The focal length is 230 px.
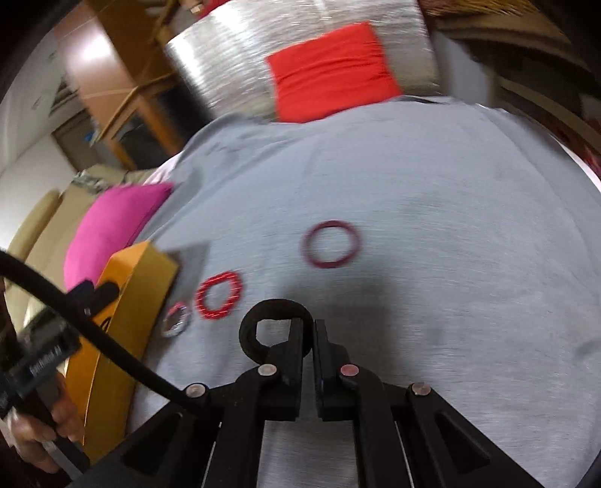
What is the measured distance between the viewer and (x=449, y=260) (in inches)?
6.18

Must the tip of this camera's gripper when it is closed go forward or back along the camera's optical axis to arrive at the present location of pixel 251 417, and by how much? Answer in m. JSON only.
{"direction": "back", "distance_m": 0.074}

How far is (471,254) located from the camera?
15.1cm

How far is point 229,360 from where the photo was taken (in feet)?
0.586

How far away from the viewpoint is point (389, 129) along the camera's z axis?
32.9cm

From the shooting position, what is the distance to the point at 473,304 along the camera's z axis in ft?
0.425

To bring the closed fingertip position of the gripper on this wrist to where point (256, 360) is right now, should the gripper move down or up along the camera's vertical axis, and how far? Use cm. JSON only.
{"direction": "down", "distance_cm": 2.0}

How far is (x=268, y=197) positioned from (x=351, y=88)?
506 millimetres

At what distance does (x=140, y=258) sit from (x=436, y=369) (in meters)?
0.329

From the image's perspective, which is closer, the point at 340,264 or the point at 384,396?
the point at 384,396

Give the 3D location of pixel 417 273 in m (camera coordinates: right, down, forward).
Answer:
(0.087, 0.007, 0.162)

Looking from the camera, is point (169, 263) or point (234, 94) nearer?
point (169, 263)

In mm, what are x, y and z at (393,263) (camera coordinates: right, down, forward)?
(72, 0, 175)

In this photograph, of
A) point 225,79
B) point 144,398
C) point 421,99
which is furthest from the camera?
point 225,79

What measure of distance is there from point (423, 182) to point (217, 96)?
3.262 feet

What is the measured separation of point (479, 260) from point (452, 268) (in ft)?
0.086

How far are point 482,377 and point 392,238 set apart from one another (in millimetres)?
135

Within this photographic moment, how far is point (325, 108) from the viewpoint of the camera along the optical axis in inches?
22.11

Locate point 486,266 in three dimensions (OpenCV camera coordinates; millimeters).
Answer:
(142, 2, 140)

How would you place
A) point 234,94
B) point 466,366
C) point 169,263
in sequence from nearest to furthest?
point 466,366 → point 169,263 → point 234,94

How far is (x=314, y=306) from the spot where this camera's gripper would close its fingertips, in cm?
5.2

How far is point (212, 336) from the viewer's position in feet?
0.668

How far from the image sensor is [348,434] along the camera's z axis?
0.112 metres

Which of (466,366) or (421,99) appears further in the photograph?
(421,99)

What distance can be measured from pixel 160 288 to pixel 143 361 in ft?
0.340

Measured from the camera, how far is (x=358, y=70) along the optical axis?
50.1 centimetres

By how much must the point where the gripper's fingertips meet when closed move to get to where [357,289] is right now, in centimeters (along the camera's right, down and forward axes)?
(4.0, -1.7, 4.6)
